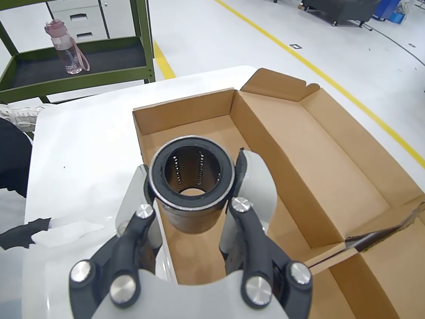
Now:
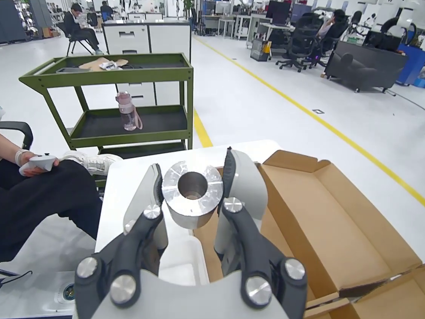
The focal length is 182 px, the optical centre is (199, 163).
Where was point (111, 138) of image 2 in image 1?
[49, 84]
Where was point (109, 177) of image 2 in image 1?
[37, 126]
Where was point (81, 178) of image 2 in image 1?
[7, 137]
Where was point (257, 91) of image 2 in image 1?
[229, 24]
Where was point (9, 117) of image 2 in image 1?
out of view
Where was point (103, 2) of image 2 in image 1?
out of view
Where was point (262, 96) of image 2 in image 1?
[236, 30]
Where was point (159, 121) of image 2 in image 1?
[111, 59]
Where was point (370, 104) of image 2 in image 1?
[348, 39]
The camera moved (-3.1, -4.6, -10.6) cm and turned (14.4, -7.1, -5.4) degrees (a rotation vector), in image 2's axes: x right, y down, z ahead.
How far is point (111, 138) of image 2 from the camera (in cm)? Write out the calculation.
Match in image 1: (49, 84)
Lens distortion: too large to triangulate
Depth by eye ≈ 94.1 cm
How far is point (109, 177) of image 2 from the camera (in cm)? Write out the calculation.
Match in image 1: (37, 126)
Lens distortion: too large to triangulate
Depth by eye ≈ 55.2 cm
